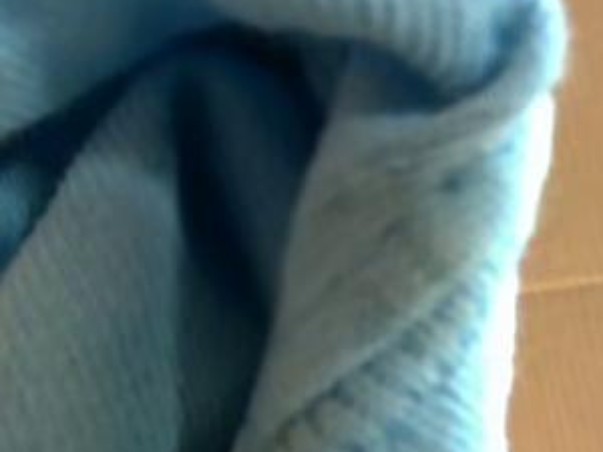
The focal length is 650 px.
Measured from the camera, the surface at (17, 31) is 60 mm away.
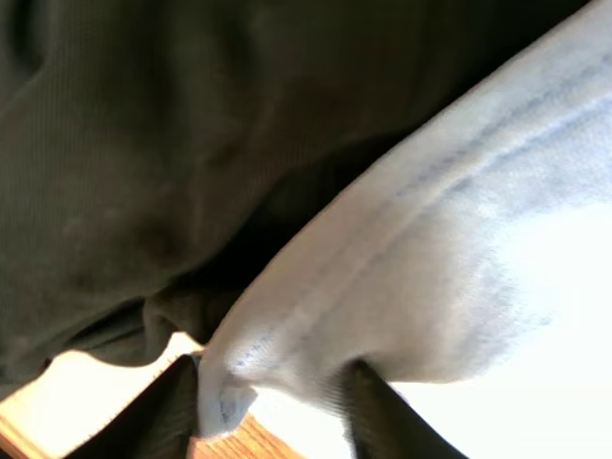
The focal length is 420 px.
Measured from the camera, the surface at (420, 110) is 85 mm away.
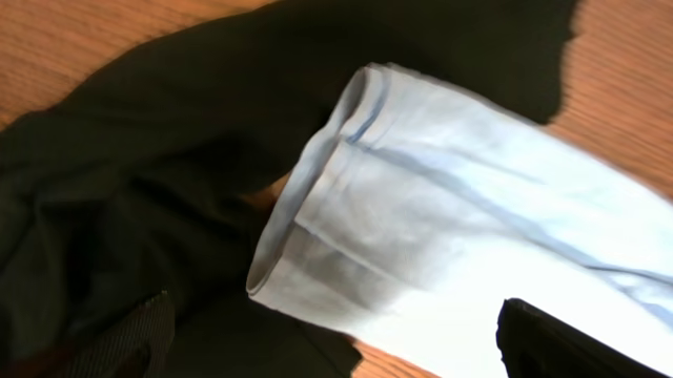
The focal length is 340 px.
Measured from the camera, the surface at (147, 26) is 194 mm away.
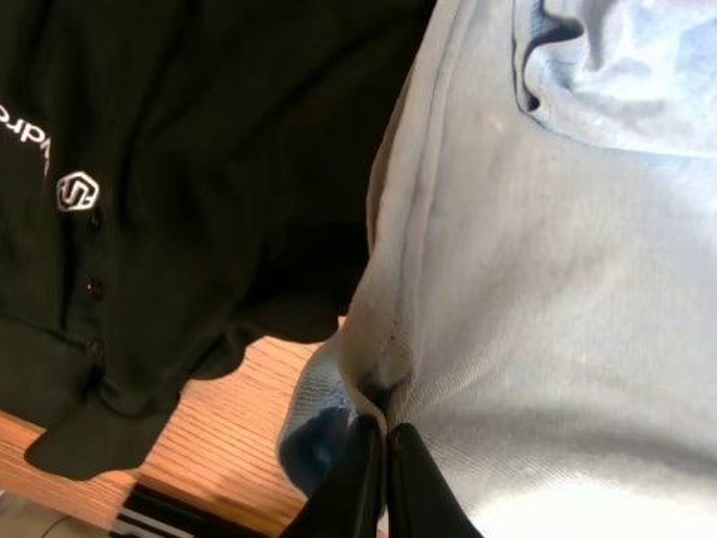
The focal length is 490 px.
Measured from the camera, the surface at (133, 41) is 199 mm away.
